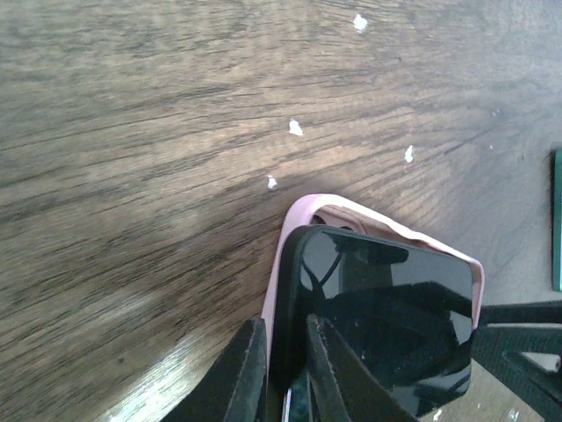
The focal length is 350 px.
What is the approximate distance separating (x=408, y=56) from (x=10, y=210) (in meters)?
0.18

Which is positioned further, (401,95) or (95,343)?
(401,95)

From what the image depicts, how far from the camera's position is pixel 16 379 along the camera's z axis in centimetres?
7.6

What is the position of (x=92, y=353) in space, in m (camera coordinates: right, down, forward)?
(-0.048, 0.035, 0.085)

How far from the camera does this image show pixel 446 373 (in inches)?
6.13

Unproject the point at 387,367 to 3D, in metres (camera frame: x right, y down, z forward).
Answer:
(0.038, 0.057, 0.127)

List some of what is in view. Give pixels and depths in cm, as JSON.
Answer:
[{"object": "phone", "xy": [386, 308], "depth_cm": 12.4}]

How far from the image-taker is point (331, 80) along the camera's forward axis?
138 millimetres

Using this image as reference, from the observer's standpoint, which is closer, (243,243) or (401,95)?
(243,243)

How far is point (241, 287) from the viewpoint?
4.45 inches

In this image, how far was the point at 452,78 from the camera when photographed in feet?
0.67

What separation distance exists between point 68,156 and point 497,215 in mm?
270

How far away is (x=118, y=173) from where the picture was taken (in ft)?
0.29

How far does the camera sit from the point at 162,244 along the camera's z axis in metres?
0.10

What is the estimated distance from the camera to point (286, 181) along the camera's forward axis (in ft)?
0.41

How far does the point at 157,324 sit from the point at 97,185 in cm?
4.1

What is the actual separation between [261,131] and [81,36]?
0.06 m
